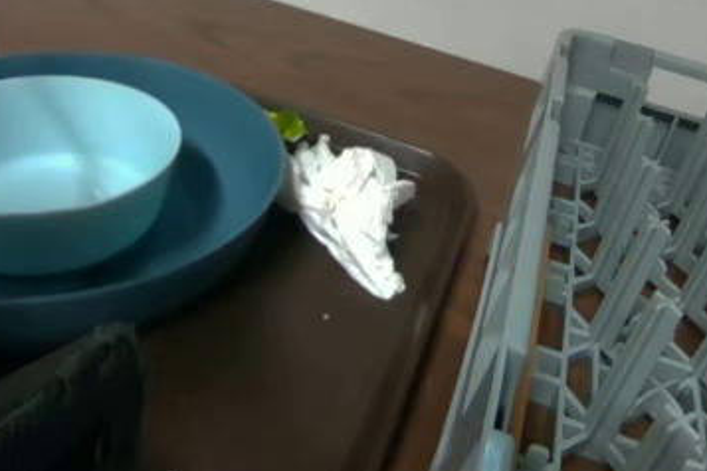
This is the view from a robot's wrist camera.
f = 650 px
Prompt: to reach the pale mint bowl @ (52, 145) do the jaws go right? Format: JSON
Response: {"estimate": false}

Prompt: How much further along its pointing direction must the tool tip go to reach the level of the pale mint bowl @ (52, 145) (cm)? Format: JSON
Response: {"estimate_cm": 24.2}

